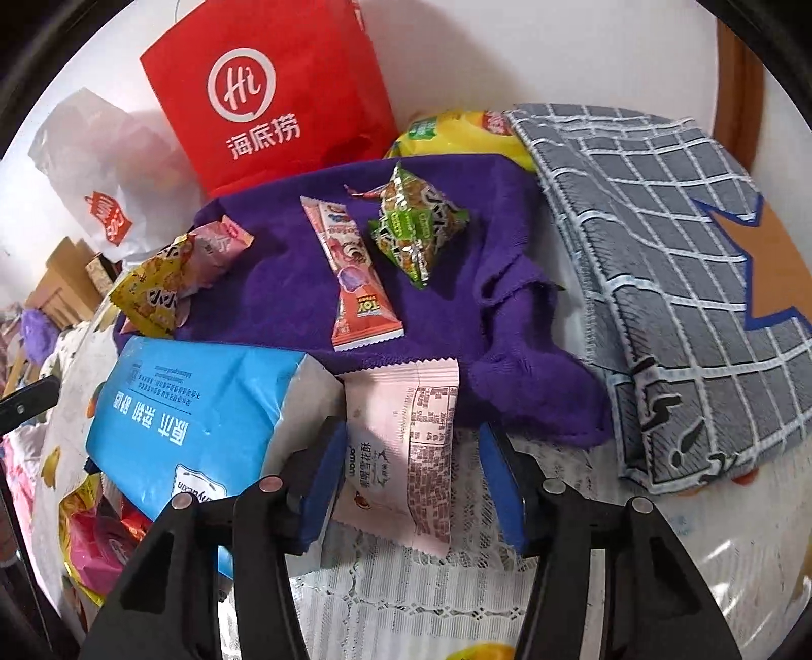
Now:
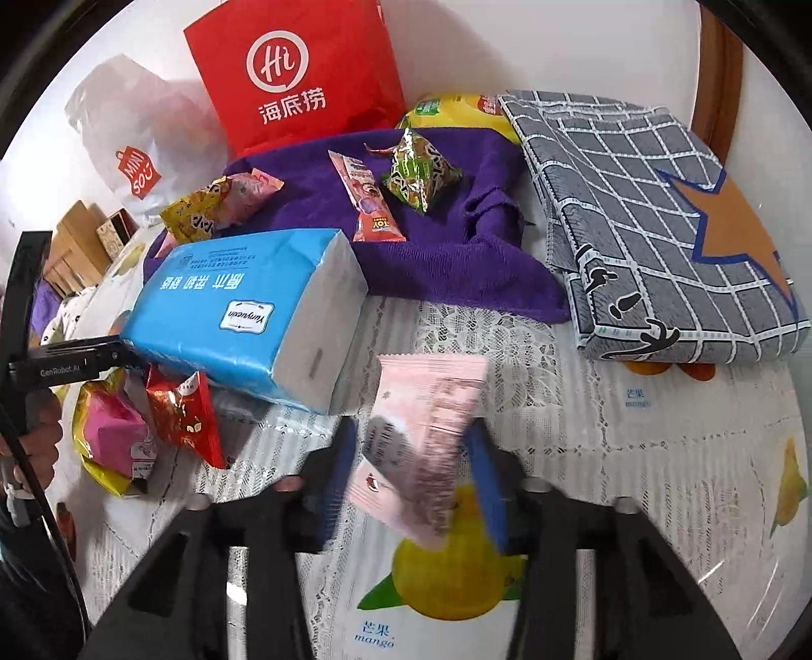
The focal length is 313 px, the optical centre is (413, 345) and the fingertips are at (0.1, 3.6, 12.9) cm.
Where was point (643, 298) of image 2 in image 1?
[707, 425]
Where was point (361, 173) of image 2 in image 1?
[342, 227]
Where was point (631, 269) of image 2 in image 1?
[696, 382]
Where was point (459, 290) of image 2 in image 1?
[474, 413]
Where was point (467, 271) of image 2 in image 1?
[486, 401]
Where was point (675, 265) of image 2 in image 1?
[732, 346]
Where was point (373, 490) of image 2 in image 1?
out of view
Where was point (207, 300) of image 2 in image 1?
[156, 449]
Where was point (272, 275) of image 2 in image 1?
[219, 434]
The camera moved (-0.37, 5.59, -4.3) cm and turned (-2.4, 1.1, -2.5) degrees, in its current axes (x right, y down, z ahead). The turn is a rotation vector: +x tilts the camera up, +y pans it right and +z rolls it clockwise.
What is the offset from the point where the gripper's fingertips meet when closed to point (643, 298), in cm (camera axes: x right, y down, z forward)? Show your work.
Match in image 1: (707, 425)
Lens distortion: too large to triangulate
Depth by eye ≈ 12.4 cm
Right of the camera ≈ 11.5 cm
Down from the camera ≈ -2.3 cm
Offset = (right, down, depth) − fingertips = (11.5, -2.3, 12.4) − (0.1, 3.6, 12.9) = (11.4, -5.9, -0.5) cm
Would the fingertips close on that exact spot? no
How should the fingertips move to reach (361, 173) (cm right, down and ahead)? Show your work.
Match in image 1: (342, 227)
Lens distortion: too large to triangulate
Depth by eye ≈ 23.0 cm
Right of the camera ≈ -4.3 cm
Down from the camera ≈ -14.3 cm
Offset = (right, down, depth) − fingertips = (-4.3, -14.3, 23.0) − (0.1, 3.6, 12.9) = (-4.4, -17.9, 10.1) cm
Would the fingertips close on that exact spot? no
